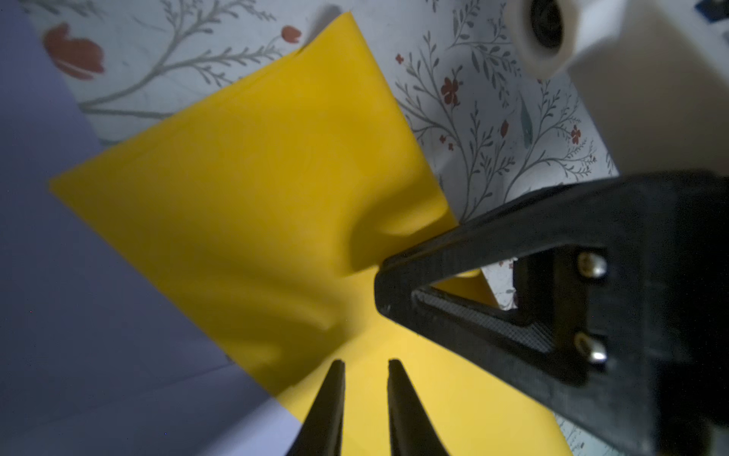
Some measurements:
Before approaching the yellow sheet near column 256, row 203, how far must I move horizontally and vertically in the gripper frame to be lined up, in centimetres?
3.7 cm left, 5.5 cm up.
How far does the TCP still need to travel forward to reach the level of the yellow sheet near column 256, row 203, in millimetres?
19 mm.
